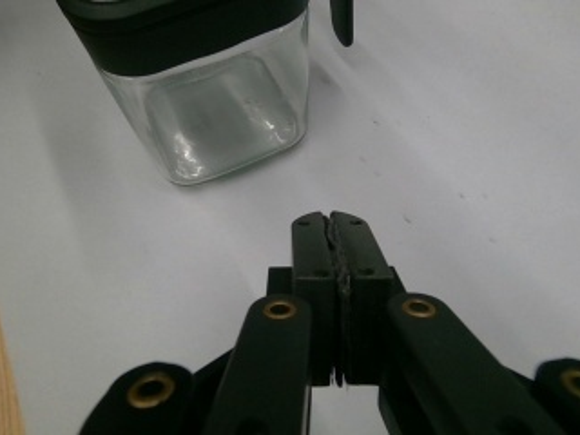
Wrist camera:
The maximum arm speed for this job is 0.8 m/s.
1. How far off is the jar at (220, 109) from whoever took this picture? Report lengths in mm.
189 millimeters
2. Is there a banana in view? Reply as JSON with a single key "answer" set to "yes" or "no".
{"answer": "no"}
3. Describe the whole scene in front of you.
A clear glass container with a black top stands on a plain white surface, partly cut off by the top of the view. Your black gripper, with brass-coloured rings at its joints, reaches in from the bottom with its jaws together. Part of another dark object shows at the top edge, and a strip of wood-coloured material is visible at the lower left.
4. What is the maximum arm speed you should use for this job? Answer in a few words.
0.8 m/s
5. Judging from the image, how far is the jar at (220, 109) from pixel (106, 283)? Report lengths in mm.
93 millimeters
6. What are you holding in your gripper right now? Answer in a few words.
Nothing; the jaws are empty.
